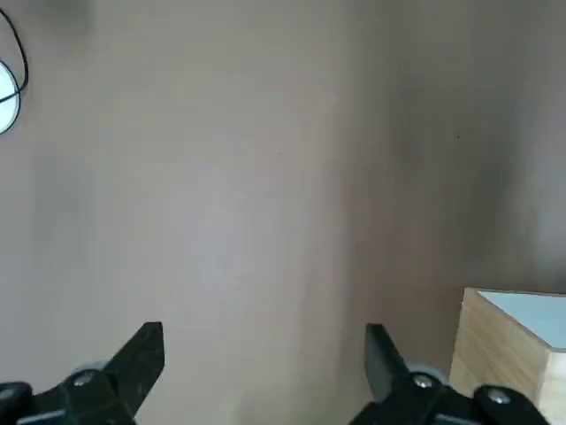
the surface at (371, 368) distance to camera: 132 millimetres
the surface at (443, 265) camera range: 612 millimetres
Euclidean distance the surface at (403, 204) to the surface at (482, 212): 139 millimetres
depth to the surface at (234, 341): 647 millimetres
